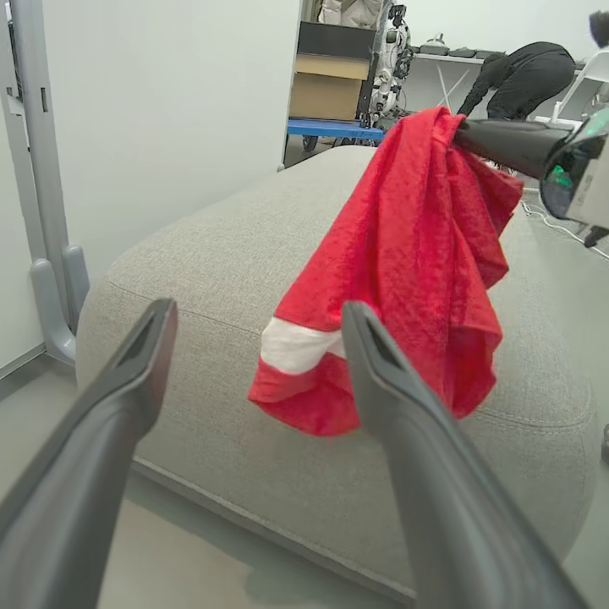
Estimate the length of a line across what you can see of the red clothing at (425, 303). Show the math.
Real size ≈ 12.2 cm
Opposite edges: (324, 238), (495, 348)
Apparent size = √((495 - 324)² + (348 - 238)²) = 203 px
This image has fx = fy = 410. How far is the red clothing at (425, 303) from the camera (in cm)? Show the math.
Depth = focal length · real size / apparent size = 410 · 12.2 / 203 = 24.6 cm
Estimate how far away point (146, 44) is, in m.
0.738
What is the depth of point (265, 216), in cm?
57.2
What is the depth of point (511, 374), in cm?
34.3
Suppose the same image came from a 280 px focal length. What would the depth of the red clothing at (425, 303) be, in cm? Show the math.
Depth = focal length · real size / apparent size = 280 · 12.2 / 203 = 16.8 cm
